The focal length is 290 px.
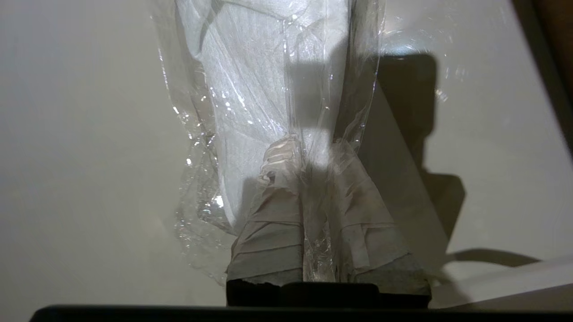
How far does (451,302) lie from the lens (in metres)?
0.39

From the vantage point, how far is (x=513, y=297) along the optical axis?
35.8cm

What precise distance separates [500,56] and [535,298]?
287 millimetres

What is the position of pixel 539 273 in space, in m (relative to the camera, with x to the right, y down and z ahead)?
(0.307, 0.133, 0.350)

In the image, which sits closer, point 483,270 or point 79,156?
point 79,156

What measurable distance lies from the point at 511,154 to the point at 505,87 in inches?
2.97

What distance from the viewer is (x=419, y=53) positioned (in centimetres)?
33.3

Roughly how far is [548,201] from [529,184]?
1.15 inches

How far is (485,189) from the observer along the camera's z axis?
343mm

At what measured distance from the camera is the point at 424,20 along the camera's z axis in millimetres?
326

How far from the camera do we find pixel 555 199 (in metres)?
0.33

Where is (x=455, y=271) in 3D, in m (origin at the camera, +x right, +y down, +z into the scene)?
(0.221, 0.141, 0.378)

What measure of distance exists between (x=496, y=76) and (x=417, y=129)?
0.317 feet

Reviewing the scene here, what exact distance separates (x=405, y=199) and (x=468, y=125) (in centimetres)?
11.4

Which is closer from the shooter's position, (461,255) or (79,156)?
(79,156)

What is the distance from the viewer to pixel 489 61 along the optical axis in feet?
1.03

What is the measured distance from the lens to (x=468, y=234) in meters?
0.36

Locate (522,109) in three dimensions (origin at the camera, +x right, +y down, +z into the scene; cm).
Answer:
(25.8, -6.0, 31.4)

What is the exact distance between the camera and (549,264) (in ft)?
1.14

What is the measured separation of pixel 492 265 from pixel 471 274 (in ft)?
0.09
